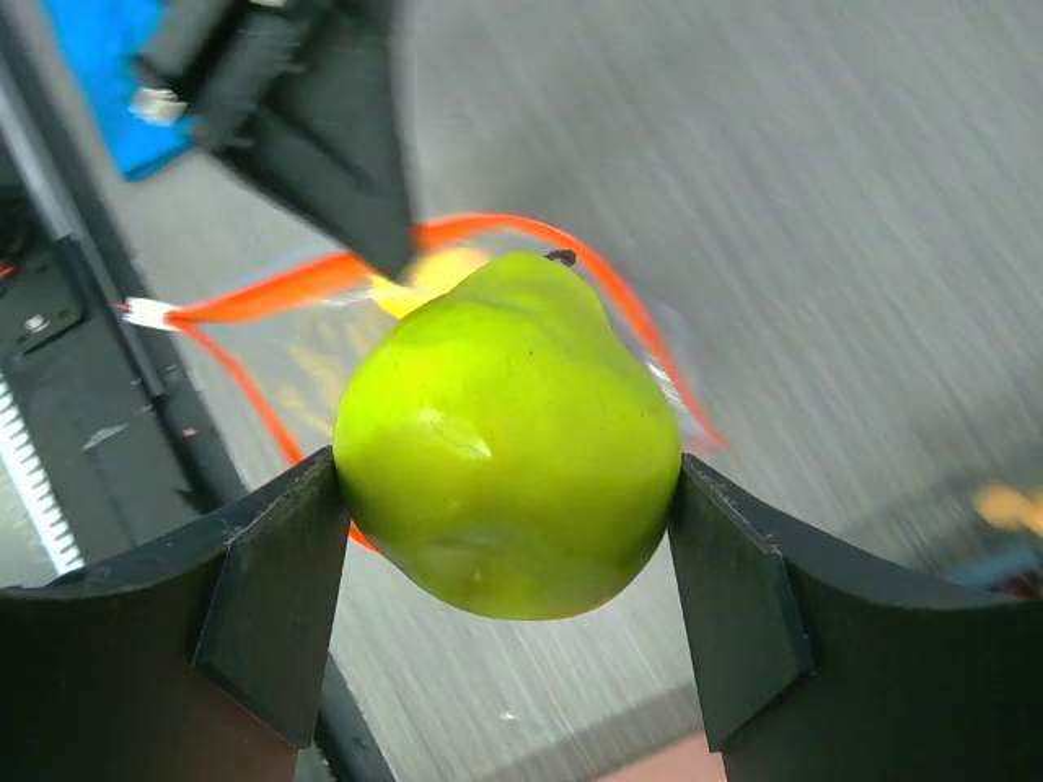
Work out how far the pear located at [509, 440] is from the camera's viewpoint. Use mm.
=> Roughly 112 mm.
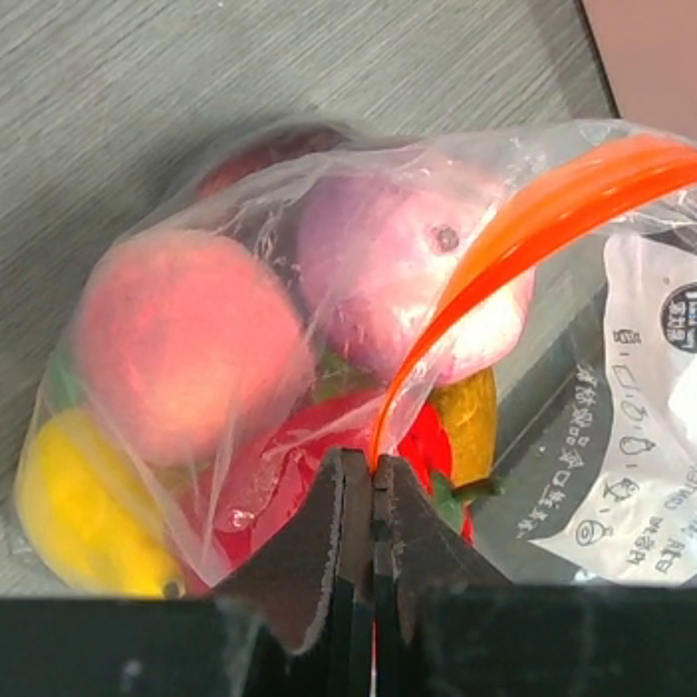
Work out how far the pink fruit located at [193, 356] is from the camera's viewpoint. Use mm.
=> Roughly 217 mm.
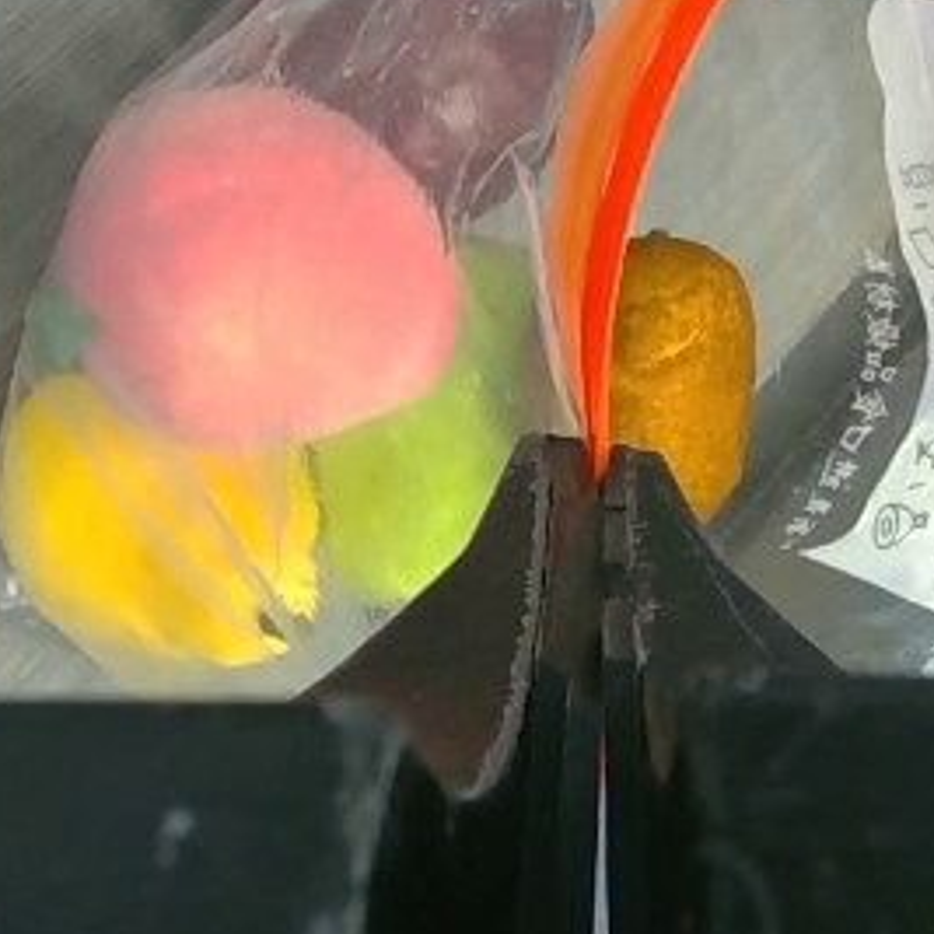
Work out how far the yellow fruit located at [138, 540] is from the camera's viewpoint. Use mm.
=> Roughly 280 mm.
